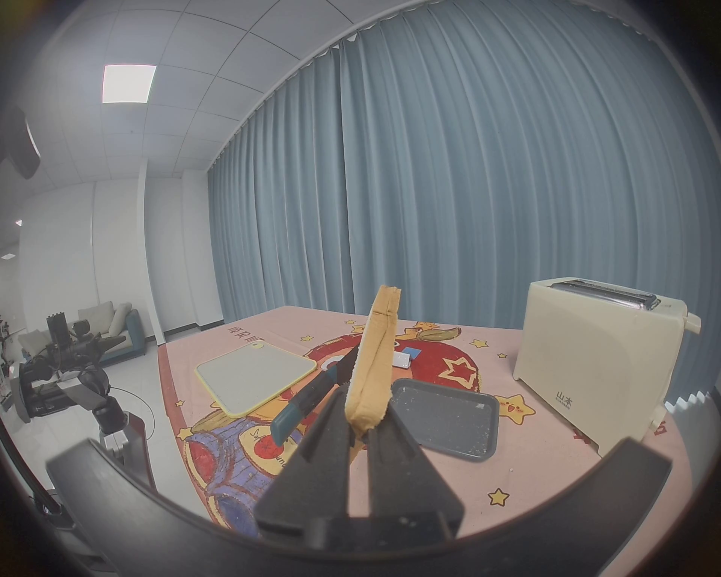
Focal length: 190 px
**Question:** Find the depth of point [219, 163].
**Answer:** That's 2.34 m.

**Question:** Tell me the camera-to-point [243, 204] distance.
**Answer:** Point [243, 204] sits about 1.99 m away.

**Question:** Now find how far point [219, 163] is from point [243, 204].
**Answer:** Just about 1.35 m.

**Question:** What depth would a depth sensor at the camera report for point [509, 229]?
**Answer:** 0.74 m or so.

